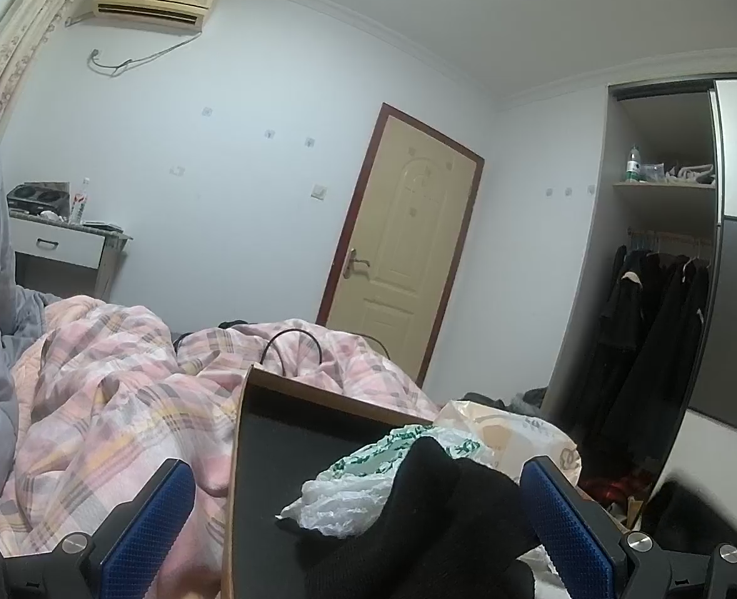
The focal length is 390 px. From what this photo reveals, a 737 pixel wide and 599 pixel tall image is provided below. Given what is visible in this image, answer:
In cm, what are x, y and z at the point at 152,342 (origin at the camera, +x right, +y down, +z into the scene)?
(-28.1, 4.9, 44.2)

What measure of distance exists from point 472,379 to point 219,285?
1.654 metres

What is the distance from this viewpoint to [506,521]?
0.320ft

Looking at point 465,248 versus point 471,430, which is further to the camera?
point 465,248

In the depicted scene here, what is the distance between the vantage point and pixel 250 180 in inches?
82.06

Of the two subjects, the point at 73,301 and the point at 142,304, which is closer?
the point at 73,301

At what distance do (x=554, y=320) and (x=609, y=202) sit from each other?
856 mm

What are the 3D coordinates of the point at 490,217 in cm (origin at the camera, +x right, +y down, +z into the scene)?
(87.1, -60.3, 262.7)

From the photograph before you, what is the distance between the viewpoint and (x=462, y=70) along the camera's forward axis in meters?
2.582

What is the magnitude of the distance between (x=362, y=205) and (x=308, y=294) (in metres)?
0.658

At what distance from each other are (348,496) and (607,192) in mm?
1561

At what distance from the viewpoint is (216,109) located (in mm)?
1928

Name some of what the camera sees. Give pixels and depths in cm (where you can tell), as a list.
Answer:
- pink quilt (101, 409)
- door (402, 241): 255.1 cm

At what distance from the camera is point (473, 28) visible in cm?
205.2

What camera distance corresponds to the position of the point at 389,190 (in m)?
2.462

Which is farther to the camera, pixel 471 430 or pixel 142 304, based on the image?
pixel 142 304

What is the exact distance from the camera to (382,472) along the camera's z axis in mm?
192

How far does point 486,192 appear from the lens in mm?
2727
